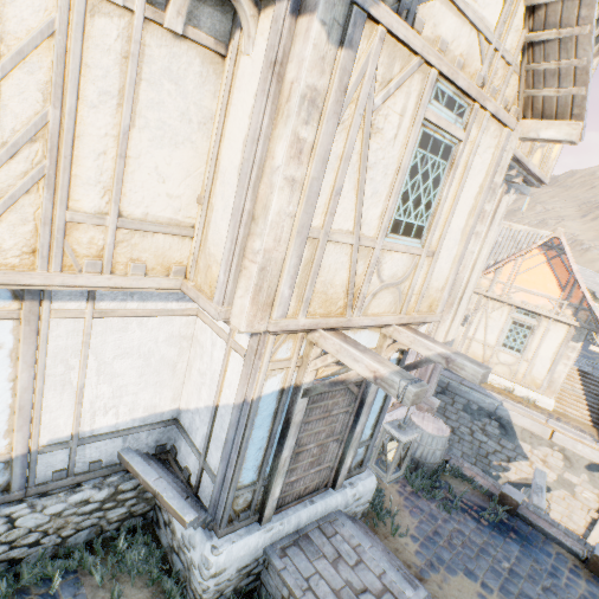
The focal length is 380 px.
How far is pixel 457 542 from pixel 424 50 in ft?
26.2

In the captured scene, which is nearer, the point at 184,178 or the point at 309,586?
the point at 184,178

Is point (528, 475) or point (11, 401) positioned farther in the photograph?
point (528, 475)

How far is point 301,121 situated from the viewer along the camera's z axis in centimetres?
313

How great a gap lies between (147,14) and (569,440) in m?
15.6

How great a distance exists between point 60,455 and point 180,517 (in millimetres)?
1753

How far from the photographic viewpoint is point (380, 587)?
509 centimetres

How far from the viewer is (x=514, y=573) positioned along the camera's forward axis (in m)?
6.87

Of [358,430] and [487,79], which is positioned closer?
[487,79]

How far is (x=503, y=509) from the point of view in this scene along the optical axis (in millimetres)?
8318

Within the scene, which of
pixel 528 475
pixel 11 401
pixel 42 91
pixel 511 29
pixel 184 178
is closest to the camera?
pixel 42 91

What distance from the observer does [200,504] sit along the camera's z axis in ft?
16.4

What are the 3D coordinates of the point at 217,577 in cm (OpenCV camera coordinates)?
(-103, 344, 470)

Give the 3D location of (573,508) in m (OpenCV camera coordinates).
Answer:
(9.11, 6.96, 12.94)

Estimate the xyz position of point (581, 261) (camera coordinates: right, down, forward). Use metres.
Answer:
(55.51, -7.61, 76.03)

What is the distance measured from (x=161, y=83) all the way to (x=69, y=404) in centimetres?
380

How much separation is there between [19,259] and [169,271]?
1357mm

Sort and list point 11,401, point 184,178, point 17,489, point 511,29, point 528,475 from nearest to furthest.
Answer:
point 184,178
point 11,401
point 17,489
point 511,29
point 528,475

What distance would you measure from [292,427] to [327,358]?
3.69ft

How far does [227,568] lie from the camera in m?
4.78

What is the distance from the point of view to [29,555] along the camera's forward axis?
188 inches

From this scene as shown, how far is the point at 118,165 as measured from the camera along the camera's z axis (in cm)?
339

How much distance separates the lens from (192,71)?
139 inches
